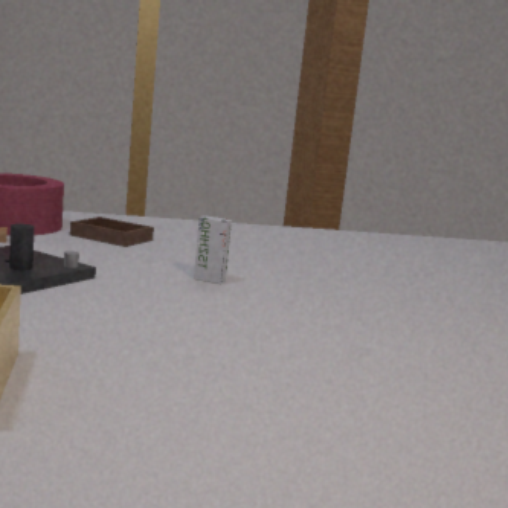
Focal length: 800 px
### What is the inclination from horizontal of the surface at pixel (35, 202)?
90 deg

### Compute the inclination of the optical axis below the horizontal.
12 deg

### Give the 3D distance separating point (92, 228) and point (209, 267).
178 mm

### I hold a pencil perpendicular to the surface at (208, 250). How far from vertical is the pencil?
90 deg

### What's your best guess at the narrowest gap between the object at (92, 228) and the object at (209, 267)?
122 mm

